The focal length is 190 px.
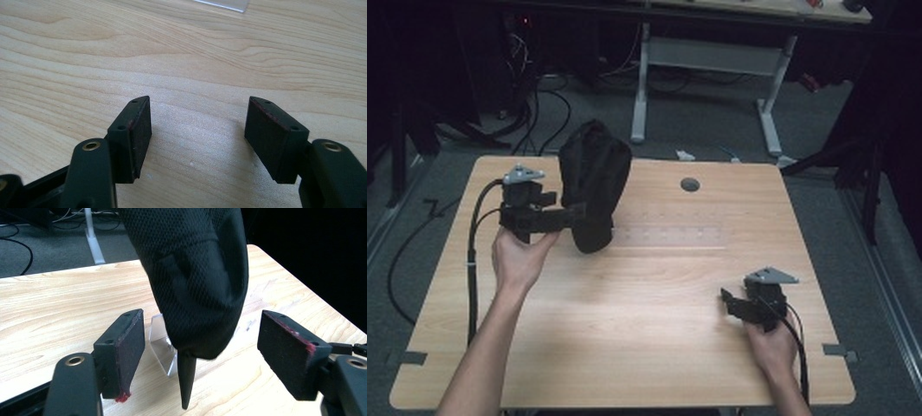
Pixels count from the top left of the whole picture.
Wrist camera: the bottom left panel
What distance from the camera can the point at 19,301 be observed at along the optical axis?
31.4cm

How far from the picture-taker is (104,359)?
0.230ft

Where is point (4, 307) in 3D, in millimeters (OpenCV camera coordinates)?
(-280, -8, 292)

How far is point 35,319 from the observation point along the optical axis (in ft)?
1.015

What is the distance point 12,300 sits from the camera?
12.14 inches

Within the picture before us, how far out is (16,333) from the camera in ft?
0.906

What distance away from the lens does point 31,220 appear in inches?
60.27

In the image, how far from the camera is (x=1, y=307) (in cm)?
28.9

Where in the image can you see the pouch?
(195, 273)

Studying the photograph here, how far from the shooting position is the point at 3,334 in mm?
265
